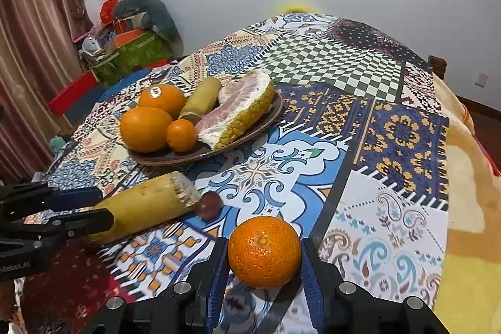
If you stood behind the lens, would the small round orange at (263, 245) be on your right compared to the tangerine at (144, 127)?
Yes.
If the true camera distance of the small round orange at (263, 245) were mistakenly recorded as the distance of the tangerine at (144, 127), would the recorded value for the tangerine at (144, 127) be too high or too low?
Too low.
When passing the small round orange at (263, 245) over to the tangerine at (144, 127), does the object travel leftward in the photo?
Yes.
Which statement about distance from the camera is false: the small round orange at (263, 245) is nearer or the tangerine at (144, 127) is nearer?
The tangerine is nearer.
